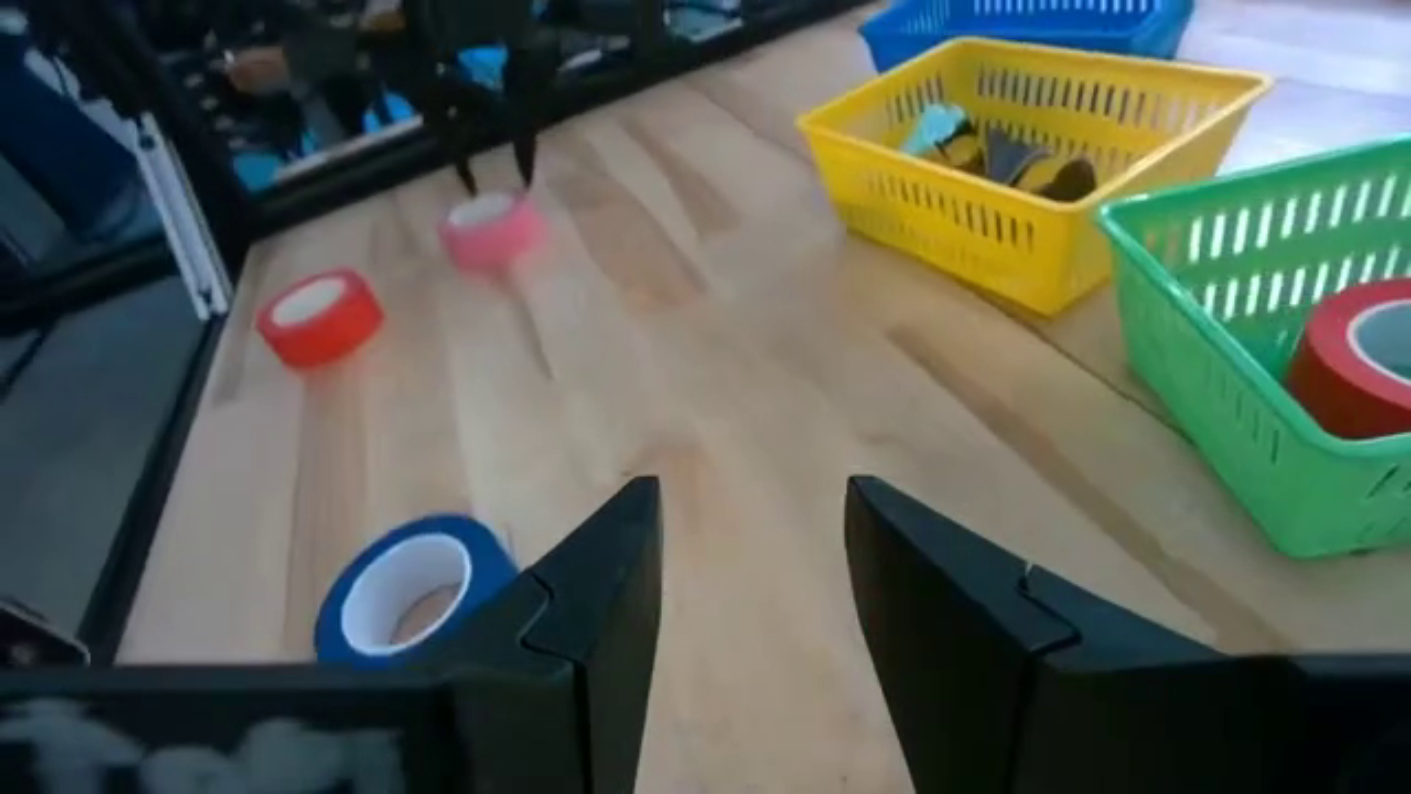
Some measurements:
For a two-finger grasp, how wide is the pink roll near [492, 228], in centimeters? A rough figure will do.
6
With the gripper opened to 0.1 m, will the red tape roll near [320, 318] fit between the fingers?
yep
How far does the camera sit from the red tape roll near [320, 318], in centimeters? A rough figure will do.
38
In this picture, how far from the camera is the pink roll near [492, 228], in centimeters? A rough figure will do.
42
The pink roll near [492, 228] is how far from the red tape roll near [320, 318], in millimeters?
106
